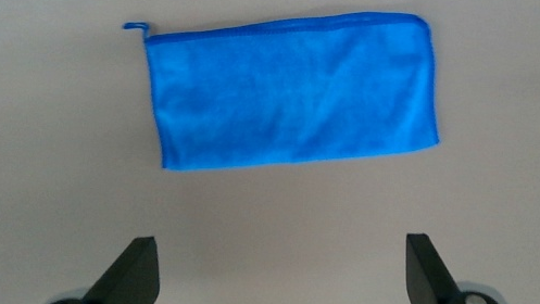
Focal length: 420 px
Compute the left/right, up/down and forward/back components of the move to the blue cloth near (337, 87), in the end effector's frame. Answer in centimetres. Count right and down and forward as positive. [+4.1, -3.1, +27.2]
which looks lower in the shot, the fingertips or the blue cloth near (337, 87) the fingertips
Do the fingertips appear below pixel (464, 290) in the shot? no
